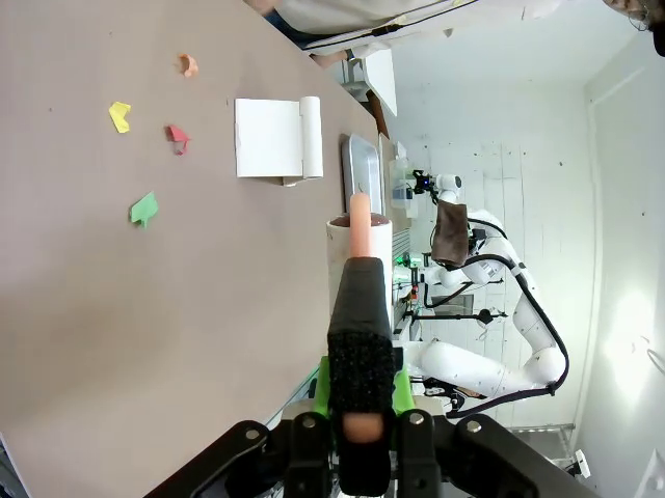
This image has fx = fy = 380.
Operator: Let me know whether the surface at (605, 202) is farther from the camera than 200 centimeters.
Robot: yes
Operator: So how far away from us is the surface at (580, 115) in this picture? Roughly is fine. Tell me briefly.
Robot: The surface at (580, 115) sits about 319 centimeters away.
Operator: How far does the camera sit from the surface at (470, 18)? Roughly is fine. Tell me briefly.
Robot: It's 64 centimeters away.
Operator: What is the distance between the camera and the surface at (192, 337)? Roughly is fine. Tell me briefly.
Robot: Roughly 37 centimeters.
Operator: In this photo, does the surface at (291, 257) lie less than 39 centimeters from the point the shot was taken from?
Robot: no
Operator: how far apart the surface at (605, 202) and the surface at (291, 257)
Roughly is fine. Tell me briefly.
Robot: They're about 370 centimeters apart.
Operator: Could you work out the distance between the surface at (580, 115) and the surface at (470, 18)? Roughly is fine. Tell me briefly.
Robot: My estimate is 358 centimeters.
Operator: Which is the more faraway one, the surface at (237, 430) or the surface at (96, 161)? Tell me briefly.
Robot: I'd go with the surface at (96, 161).
